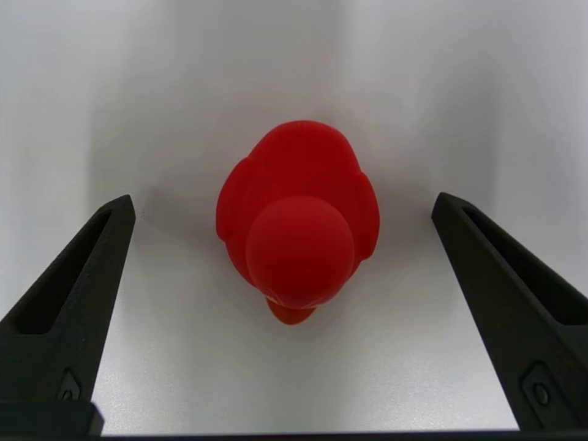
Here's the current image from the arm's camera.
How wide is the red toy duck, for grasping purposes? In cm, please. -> Approximately 4.5 centimetres
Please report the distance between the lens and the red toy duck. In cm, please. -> Approximately 9.8 centimetres
